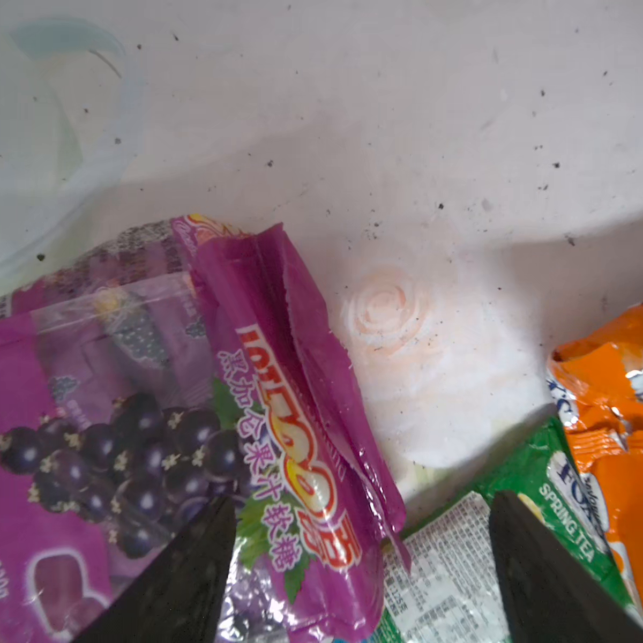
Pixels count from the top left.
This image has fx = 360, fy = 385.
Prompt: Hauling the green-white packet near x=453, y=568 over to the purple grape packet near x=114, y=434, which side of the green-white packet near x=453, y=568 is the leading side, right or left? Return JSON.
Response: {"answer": "left"}

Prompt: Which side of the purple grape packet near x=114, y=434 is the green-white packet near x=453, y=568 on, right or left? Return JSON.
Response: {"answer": "right"}

